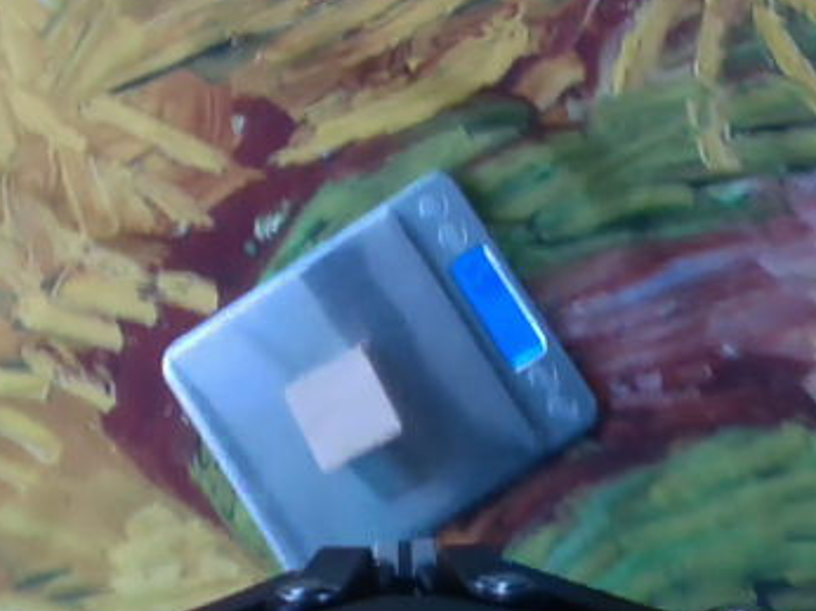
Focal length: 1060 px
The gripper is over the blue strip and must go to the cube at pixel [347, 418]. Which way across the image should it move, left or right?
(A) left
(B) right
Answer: (A)
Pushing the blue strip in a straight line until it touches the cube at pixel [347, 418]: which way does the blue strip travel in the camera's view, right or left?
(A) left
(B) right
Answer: (A)
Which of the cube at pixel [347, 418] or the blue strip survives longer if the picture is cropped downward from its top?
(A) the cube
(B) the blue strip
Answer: (A)
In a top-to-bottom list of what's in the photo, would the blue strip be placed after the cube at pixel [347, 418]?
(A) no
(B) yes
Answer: (A)
